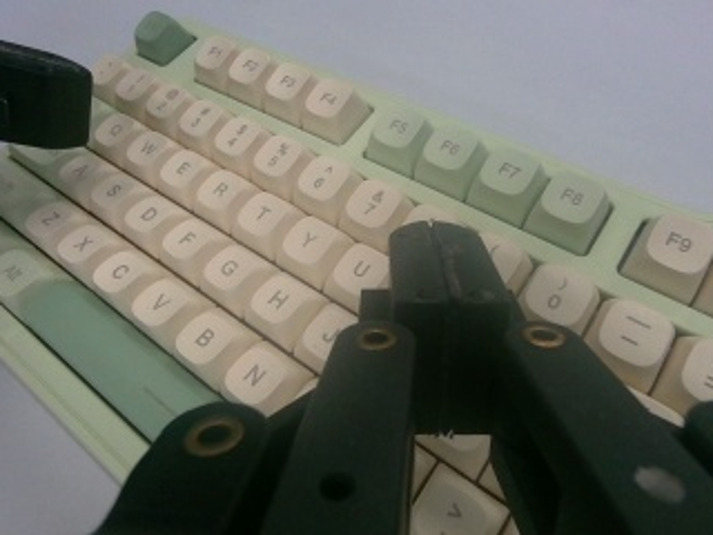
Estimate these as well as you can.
**Question:** Is the point at (333, 50) or the point at (475, 163) the nearer one?
**Answer:** point at (475, 163)

**Question:** Give the 3D distance separating the point at (94, 406) and the point at (281, 357). Answer in inches.
**Answer:** 2.1

**Question:** Distance from camera to the point at (94, 406): does it exceed 10 inches? True or false?
**Answer:** False.

**Question:** camera to the point at (190, 366) distance pls
Answer in inches.
**Answer:** 5.0

**Question:** Is the point at (281, 357) in front of the point at (181, 268), as seen from the camera? True or false?
**Answer:** True.

